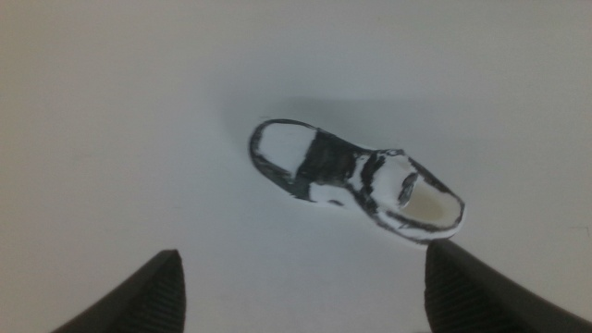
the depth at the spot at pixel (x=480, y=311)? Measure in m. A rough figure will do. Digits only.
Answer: 0.09
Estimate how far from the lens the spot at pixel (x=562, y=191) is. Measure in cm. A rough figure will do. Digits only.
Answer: 37
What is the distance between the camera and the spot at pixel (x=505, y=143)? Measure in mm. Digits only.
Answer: 376
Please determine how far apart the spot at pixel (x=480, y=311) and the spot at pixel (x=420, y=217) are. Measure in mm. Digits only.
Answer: 211
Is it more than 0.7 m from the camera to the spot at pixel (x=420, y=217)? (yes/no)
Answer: No.
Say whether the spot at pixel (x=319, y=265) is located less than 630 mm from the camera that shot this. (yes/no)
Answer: Yes.
